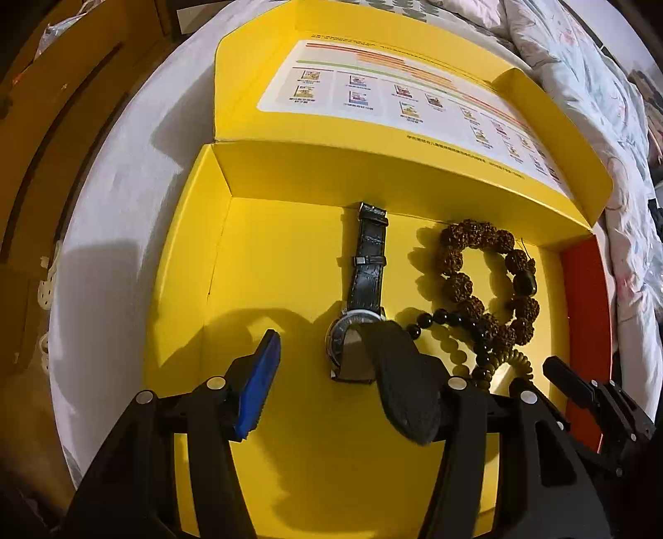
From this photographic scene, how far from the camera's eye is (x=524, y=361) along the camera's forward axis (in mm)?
143

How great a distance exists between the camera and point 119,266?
0.13 metres

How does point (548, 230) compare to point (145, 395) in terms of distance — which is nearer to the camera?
point (145, 395)

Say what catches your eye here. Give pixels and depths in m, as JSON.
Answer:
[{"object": "black-strapped wristwatch", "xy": [365, 299], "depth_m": 0.148}]

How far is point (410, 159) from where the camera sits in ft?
0.41

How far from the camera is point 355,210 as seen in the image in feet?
0.56

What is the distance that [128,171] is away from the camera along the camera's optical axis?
0.503 ft

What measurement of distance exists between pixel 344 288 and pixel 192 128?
174mm

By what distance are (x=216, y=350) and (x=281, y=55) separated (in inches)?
9.49

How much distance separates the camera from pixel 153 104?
17.4cm

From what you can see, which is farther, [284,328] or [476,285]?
[476,285]

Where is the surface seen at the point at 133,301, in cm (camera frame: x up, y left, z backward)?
(-2.0, 13.0, -12.9)

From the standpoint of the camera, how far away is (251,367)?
0.284 feet

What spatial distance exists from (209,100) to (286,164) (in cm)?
12.7

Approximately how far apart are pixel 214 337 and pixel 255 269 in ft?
0.16

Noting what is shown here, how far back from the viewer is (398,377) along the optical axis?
81 millimetres

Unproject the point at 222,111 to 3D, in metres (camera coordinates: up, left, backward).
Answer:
(0.087, 0.060, -0.110)

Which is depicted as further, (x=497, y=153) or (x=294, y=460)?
(x=497, y=153)
